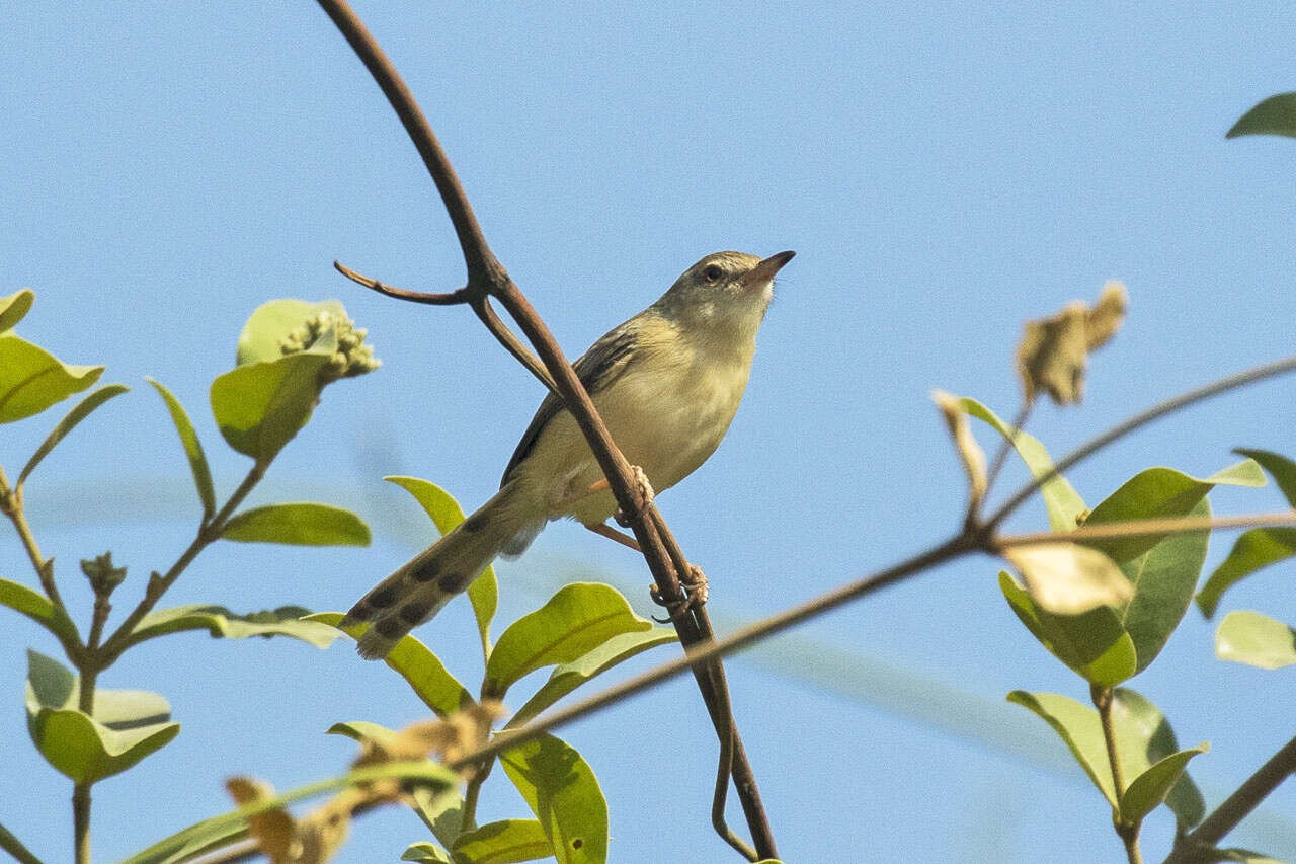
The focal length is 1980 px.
Q: Which is farther out, the surface at (1060, 380) or the surface at (1142, 733)? Tell me briefly.
A: It would be the surface at (1142, 733).
Q: So how far away from us is the sunlit leaf at (234, 624) in this picture in inches? Tell me briefly.
A: I'd estimate 16.2 inches.
Q: Work out how far the plant stem at (178, 567) is from the camera's viewpoint. Report lengths in inches. Tell me briefly.
A: I'd say 16.1 inches.
Q: Estimate the camera's range to the surface at (1107, 713). Report lengths in inches. Tell me briefly.
A: 17.5 inches.
Q: So how far away from us is the surface at (245, 424) in this picture in inches? Tell me briefly.
A: Its depth is about 16.9 inches.
